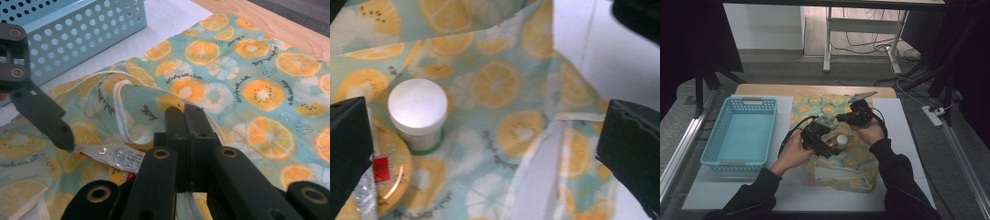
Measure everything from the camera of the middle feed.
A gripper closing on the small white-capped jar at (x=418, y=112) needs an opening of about 3.9 cm.
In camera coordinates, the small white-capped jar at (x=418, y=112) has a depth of 17.4 cm.
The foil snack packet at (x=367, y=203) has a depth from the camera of 15.0 cm.
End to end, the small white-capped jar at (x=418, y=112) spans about 6.0 cm.
